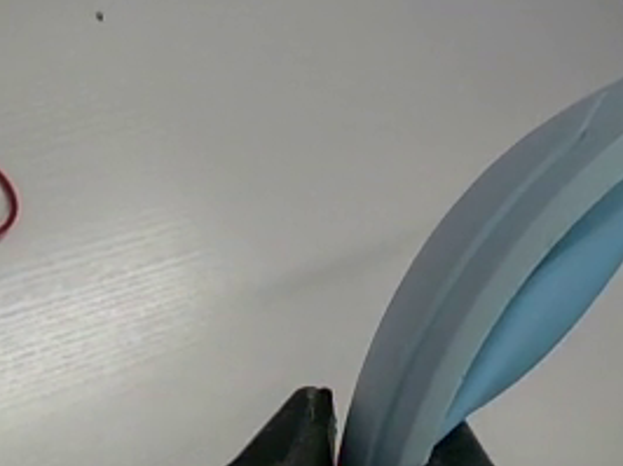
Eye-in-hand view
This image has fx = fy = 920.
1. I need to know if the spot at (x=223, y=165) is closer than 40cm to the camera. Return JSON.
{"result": false}
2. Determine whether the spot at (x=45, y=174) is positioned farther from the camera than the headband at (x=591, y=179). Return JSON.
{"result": true}
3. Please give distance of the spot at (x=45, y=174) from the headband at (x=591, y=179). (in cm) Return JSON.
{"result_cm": 38.3}
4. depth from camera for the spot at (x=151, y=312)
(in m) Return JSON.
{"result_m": 0.456}
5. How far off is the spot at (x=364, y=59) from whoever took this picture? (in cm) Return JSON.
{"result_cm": 60.1}
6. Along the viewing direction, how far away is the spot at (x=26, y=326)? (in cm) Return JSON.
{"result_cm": 42.6}
